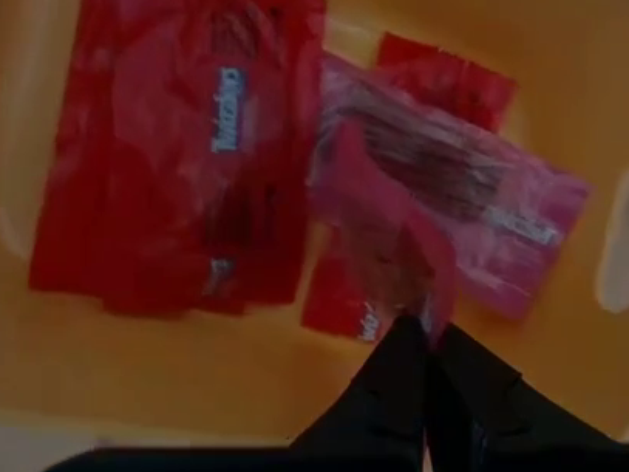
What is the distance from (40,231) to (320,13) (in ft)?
0.362

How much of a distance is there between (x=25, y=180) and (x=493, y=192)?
0.487 ft

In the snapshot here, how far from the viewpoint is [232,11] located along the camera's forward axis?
15.5cm

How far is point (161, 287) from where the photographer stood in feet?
0.500

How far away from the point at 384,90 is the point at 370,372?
12.2cm

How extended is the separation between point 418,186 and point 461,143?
2.1 centimetres

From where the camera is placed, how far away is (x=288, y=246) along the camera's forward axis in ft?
0.563

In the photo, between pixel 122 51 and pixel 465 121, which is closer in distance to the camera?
pixel 122 51

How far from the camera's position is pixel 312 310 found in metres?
0.179

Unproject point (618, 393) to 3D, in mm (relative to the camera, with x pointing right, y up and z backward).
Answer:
(87, -45, -133)

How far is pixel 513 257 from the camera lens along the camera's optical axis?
16.9cm

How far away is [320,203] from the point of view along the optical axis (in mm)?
172

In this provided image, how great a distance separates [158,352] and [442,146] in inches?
4.40

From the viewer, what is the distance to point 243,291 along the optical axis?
16.7 centimetres

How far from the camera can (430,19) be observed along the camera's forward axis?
0.175 metres

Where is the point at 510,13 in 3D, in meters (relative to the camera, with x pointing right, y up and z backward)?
(0.065, 0.073, -0.160)

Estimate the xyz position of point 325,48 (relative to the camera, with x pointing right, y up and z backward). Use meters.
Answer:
(0.004, 0.065, -0.177)

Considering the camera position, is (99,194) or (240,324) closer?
(99,194)

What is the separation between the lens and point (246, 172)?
0.517 ft

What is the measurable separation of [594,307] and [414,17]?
117 millimetres
